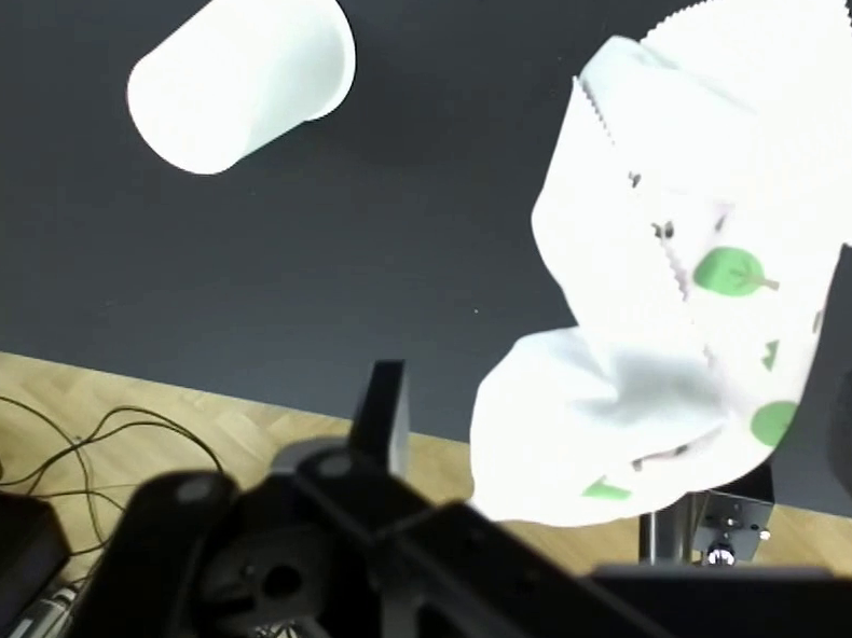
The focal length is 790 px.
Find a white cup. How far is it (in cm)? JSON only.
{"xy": [248, 73], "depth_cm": 37.9}
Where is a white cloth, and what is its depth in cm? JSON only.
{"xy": [709, 197], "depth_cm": 19.5}
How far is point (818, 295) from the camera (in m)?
0.20
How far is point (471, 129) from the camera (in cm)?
46.5
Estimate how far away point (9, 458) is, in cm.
217.8
